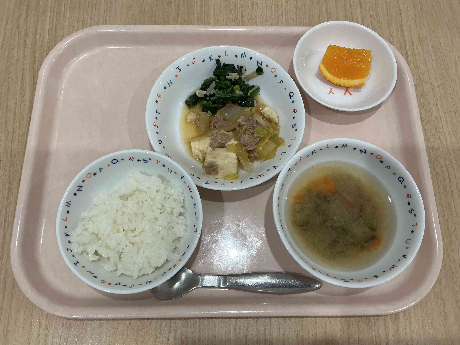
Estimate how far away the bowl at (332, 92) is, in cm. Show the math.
Edge pixels: (292, 65), (397, 65)
Actual span parallel to the image plane ≈ 10.4 cm
Apparent span = 397 - 292 = 105 px
Focal length ≈ 390 px
Distance = focal length · actual span / apparent span = 390 · 10.4 / 105 = 38.6 cm
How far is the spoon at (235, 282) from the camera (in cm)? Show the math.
Edge pixels: (150, 290), (320, 281)
Actual span parallel to the image plane ≈ 14.4 cm
Apparent span = √((320 - 150)² + (290 - 281)²) = 170 px
Distance = focal length · actual span / apparent span = 390 · 14.4 / 170 = 33.0 cm
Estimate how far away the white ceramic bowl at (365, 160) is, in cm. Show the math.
Edge pixels: (272, 210), (424, 210)
Actual span parallel to the image plane ≈ 13.0 cm
Apparent span = 424 - 272 = 152 px
Distance = focal length · actual span / apparent span = 390 · 13.0 / 152 = 33.4 cm
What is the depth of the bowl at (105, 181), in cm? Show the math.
Edge pixels: (56, 221), (202, 221)
Actual span parallel to the image plane ≈ 12.3 cm
Apparent span = 202 - 56 = 146 px
Distance = focal length · actual span / apparent span = 390 · 12.3 / 146 = 32.9 cm
